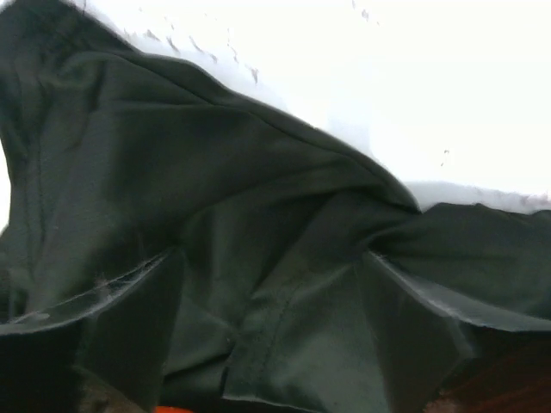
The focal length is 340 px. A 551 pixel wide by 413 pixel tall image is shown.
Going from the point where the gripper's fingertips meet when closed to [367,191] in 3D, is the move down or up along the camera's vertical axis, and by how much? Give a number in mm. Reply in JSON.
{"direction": "up", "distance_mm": 27}

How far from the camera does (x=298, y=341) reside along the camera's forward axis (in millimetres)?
163

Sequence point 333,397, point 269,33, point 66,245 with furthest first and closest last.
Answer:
point 333,397 > point 66,245 > point 269,33

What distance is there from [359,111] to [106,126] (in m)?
0.098

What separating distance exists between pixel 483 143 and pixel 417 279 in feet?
0.253

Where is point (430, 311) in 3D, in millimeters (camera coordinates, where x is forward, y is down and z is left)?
(81, 25, -38)

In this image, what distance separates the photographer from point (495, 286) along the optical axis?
156 mm

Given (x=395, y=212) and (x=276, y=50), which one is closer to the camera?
(x=276, y=50)

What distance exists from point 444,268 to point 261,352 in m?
0.096

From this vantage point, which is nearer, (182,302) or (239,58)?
(239,58)

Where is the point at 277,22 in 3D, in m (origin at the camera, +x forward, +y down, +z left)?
(0.120, -0.066, -0.001)

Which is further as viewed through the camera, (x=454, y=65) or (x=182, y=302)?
(x=182, y=302)

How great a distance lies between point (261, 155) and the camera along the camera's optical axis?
0.437 ft

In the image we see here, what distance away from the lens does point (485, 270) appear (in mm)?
154

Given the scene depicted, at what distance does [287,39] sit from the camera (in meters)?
0.122

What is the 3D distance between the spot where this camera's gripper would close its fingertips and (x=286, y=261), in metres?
0.009

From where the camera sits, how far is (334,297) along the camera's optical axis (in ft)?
0.518

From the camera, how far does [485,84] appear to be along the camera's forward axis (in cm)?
13.2

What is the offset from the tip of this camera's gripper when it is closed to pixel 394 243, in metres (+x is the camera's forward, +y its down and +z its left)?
(0.001, -0.004, -0.056)

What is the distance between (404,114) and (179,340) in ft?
0.476

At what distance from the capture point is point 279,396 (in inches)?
6.84

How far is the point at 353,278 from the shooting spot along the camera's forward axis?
155mm

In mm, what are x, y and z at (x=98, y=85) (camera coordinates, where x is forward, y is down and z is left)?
(123, -45, 65)

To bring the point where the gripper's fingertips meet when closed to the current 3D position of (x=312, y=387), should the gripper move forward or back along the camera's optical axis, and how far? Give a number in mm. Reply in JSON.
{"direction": "forward", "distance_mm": 23}

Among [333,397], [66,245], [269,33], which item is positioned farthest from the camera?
[333,397]

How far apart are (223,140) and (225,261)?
0.053 m

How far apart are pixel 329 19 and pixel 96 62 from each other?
8.5 cm
